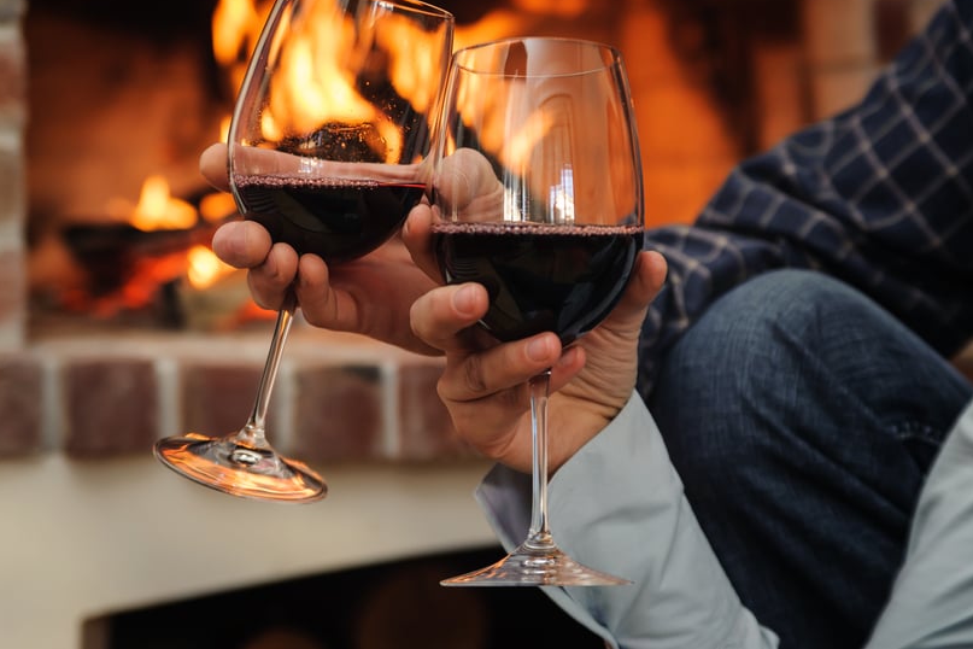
which is deeper the wine glass base at (533, 571) or point (730, 409) Answer: point (730, 409)
Tell me the distance from the viewpoint to point (289, 21). I need it in inches. A rough figure will do. Number only. Answer: 34
Which one is deeper in the image, point (588, 258) or point (942, 396)? Answer: point (942, 396)
